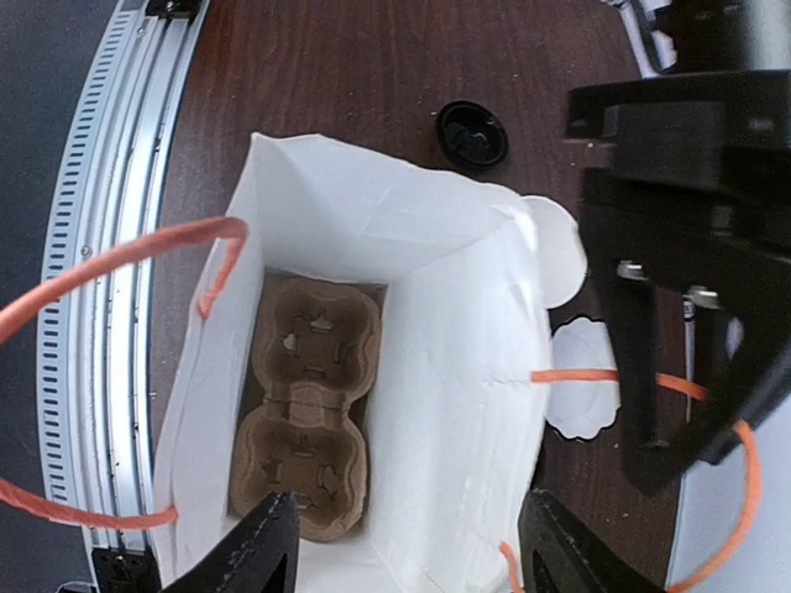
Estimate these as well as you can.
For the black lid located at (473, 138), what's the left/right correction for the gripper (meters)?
0.081 meters right
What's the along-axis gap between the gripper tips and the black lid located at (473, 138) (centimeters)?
~43.3 centimeters
